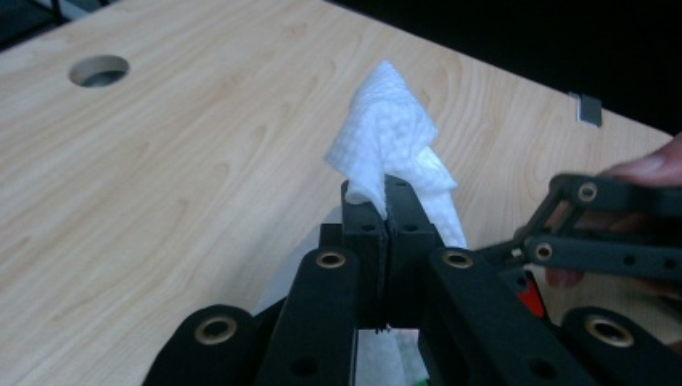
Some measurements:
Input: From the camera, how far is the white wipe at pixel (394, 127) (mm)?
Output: 118 millimeters
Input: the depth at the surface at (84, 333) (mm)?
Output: 191 millimeters
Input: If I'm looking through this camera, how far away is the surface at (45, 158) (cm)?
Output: 25.6 centimeters
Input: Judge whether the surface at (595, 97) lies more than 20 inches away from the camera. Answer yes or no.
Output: no
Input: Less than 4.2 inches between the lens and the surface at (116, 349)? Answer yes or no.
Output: no
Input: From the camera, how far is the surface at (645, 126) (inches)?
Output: 13.9 inches
